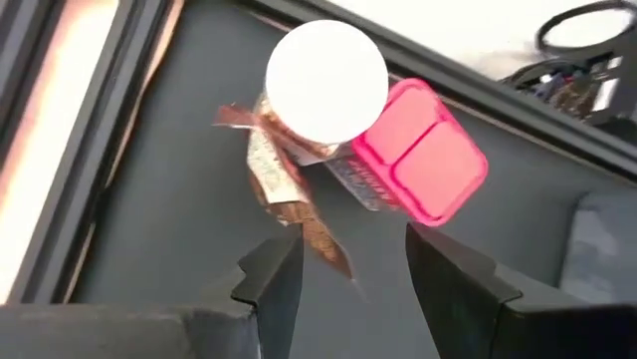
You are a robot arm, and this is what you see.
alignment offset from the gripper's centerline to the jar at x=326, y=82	left: 1 cm; up: 5 cm
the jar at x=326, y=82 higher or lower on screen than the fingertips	higher
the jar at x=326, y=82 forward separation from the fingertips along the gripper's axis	4 cm
